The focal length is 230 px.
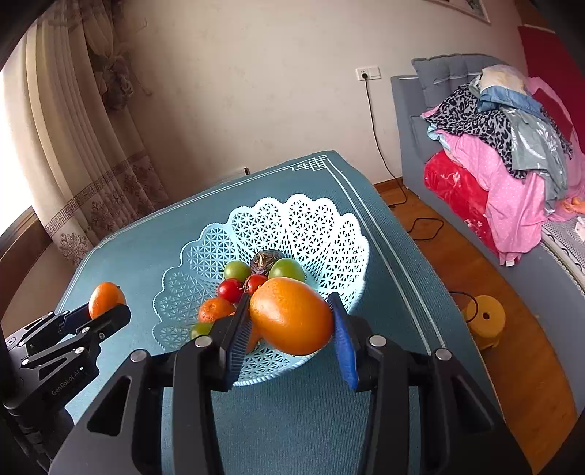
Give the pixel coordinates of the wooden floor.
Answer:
(512, 365)

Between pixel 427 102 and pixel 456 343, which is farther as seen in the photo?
pixel 427 102

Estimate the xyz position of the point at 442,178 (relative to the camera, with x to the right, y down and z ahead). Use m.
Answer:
(0.896, -0.372, 1.065)

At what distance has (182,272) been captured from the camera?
24.2 centimetres

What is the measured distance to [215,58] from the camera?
94.8 cm

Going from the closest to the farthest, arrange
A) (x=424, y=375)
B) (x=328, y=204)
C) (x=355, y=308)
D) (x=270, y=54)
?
(x=424, y=375) < (x=355, y=308) < (x=328, y=204) < (x=270, y=54)

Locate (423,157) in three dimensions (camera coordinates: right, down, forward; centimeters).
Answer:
(88.1, -55.7, 122.9)

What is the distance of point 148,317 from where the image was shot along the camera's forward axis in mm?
254

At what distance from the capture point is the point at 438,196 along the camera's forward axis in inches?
45.33

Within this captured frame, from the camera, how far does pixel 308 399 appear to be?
0.143 m

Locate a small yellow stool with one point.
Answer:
(485, 318)

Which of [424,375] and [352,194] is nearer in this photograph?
[424,375]

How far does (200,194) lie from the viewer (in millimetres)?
537

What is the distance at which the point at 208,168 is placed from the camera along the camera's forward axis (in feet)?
4.473

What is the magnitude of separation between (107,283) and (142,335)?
13.5 centimetres

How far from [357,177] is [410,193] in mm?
1426

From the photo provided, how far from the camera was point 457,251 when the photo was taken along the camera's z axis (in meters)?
1.003

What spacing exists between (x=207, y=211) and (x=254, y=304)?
384 millimetres

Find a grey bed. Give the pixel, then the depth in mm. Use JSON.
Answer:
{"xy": [410, 121], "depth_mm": 1185}

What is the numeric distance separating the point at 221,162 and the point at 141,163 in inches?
21.31
